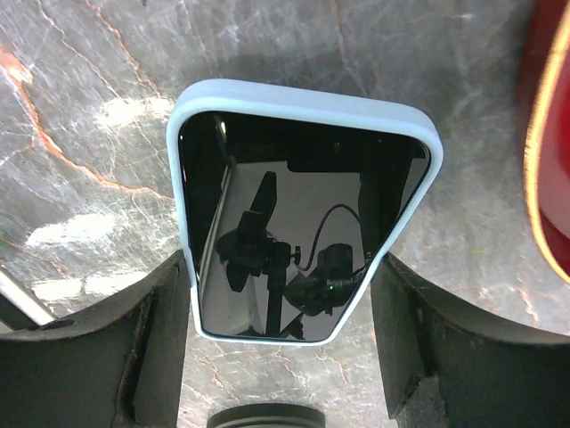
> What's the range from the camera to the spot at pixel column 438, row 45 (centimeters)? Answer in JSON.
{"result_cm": 10.6}
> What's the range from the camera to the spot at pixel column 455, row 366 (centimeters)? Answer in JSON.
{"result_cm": 7.2}
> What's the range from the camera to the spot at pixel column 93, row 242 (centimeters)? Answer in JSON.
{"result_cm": 15.5}
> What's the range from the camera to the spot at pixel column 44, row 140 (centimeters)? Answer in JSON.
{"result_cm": 12.1}
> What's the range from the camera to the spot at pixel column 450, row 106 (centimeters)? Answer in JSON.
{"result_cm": 12.0}
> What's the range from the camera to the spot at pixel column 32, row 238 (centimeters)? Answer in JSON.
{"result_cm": 15.2}
